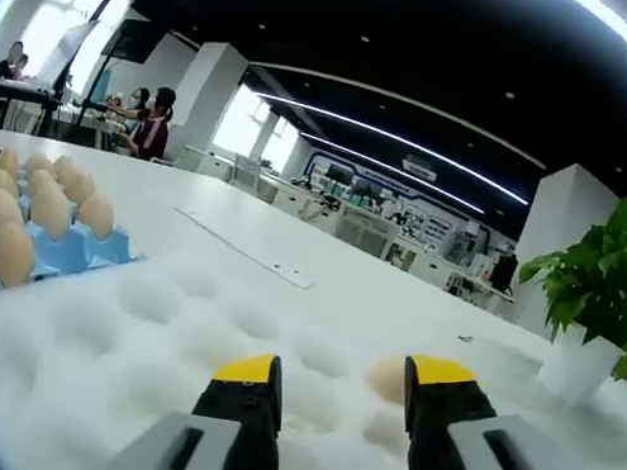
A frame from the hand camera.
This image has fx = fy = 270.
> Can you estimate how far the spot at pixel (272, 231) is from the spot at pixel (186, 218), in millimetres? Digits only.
244
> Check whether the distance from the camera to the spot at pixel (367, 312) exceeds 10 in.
yes
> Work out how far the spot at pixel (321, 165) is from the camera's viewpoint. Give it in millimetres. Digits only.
5824
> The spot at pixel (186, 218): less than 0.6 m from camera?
yes
